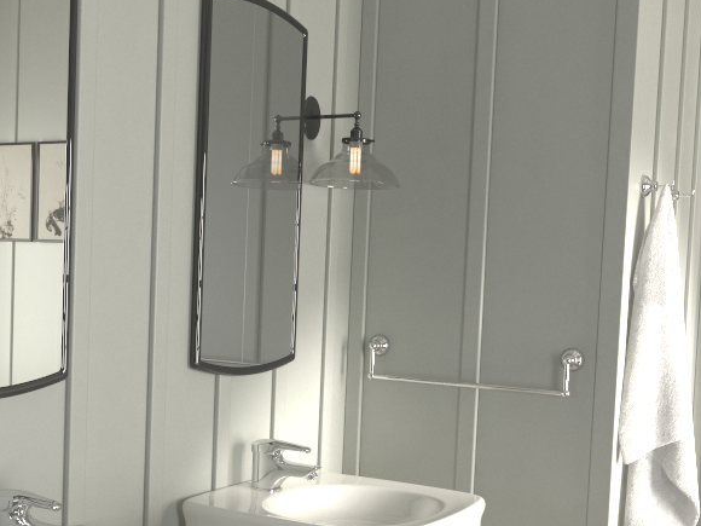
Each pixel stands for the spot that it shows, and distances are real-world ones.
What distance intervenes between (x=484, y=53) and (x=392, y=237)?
21.2 inches

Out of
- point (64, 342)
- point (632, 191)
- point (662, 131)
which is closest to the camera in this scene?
point (64, 342)

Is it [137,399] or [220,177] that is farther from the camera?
[220,177]

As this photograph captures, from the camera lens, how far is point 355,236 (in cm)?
299

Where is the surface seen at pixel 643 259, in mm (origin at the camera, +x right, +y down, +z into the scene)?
(742, -7, 2729)

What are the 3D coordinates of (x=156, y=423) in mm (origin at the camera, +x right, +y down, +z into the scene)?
(-412, 340, 2238)

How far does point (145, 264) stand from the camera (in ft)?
7.28

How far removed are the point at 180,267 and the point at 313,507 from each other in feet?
2.20

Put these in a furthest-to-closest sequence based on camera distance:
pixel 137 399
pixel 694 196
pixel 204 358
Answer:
pixel 694 196 → pixel 204 358 → pixel 137 399

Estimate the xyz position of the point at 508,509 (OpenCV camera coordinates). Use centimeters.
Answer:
(41, 64, 276)

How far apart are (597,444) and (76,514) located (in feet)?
4.28

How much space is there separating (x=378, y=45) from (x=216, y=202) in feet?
2.75

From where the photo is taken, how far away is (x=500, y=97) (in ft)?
9.25

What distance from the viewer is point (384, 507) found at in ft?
8.40

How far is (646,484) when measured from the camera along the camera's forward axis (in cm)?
274

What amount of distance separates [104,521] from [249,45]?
1.12 m

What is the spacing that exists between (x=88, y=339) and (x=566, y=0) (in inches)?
58.6

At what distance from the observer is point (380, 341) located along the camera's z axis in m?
2.94

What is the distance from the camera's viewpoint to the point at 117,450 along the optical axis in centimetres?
215

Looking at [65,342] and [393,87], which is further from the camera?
[393,87]

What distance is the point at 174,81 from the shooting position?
2273 millimetres

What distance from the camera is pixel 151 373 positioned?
7.30 ft

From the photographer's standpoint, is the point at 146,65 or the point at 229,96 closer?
the point at 146,65
